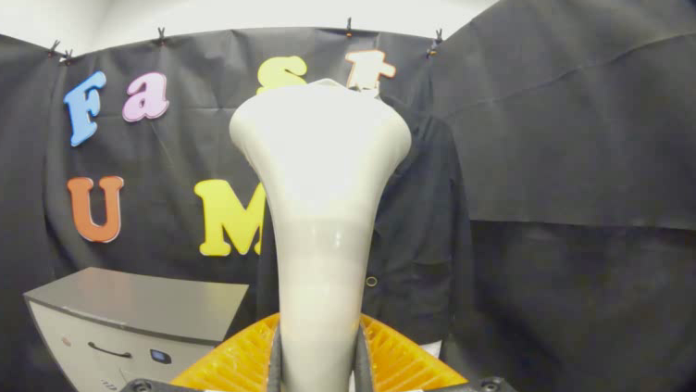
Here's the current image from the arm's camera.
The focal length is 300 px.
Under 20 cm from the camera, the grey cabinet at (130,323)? No
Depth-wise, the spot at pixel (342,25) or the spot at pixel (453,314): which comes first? The spot at pixel (453,314)
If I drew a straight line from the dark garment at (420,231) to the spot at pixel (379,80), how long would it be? 73.6 cm
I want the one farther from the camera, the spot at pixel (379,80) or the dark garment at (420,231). The spot at pixel (379,80)
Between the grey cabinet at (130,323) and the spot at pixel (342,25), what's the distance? 130.0 cm
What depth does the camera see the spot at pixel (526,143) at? 64.7 cm
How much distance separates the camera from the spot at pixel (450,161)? 63.7 cm
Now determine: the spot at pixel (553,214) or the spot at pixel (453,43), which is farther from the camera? The spot at pixel (453,43)
